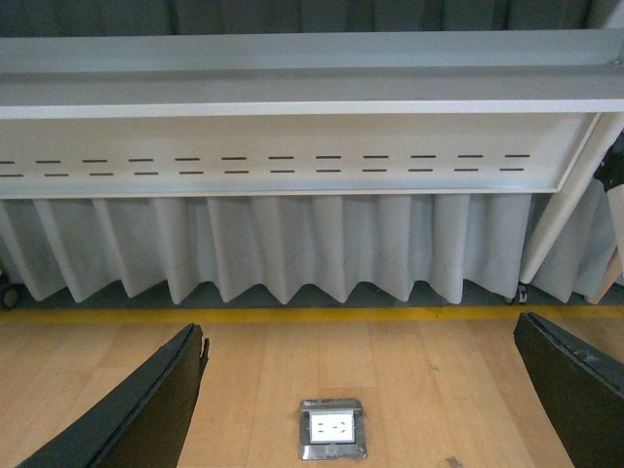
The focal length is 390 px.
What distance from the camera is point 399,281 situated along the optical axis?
0.90 m

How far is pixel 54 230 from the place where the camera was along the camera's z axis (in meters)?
0.87

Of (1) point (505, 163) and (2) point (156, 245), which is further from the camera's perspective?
(2) point (156, 245)

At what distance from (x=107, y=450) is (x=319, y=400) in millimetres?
709

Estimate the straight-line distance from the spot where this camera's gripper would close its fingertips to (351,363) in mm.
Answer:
746

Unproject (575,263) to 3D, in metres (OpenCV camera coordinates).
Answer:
(0.589, 0.056, 0.860)

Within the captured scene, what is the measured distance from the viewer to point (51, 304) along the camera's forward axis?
96.7 cm

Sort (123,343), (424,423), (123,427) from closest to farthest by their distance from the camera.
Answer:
(123,427) → (424,423) → (123,343)

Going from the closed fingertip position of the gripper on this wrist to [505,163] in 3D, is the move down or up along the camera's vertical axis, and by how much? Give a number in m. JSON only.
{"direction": "up", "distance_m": 0.167}

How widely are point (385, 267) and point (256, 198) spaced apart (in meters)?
0.34

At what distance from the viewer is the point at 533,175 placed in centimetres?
74.1

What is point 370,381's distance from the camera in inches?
30.19

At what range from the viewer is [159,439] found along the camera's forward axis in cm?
7.9

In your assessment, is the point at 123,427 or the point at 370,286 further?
the point at 370,286

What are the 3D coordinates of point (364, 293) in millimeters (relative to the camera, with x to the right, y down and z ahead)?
(129, 138, 972)

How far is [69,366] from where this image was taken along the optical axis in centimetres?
80.7

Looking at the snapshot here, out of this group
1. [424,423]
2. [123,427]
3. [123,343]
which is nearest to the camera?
[123,427]

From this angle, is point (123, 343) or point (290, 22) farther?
point (123, 343)

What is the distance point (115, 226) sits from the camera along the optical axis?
0.87m

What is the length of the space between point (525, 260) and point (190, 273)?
782 millimetres

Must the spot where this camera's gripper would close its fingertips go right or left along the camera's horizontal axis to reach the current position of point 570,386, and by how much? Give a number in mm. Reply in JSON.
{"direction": "right", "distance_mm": 45}

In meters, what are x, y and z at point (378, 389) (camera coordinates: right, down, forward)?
(0.129, 0.293, 0.752)

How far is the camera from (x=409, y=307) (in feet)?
3.05

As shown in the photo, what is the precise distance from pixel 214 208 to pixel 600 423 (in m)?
0.80

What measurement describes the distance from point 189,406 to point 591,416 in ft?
0.28

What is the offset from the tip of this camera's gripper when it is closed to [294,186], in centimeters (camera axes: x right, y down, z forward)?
(-4.3, -12.9, 69.3)

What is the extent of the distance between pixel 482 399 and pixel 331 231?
44.4 cm
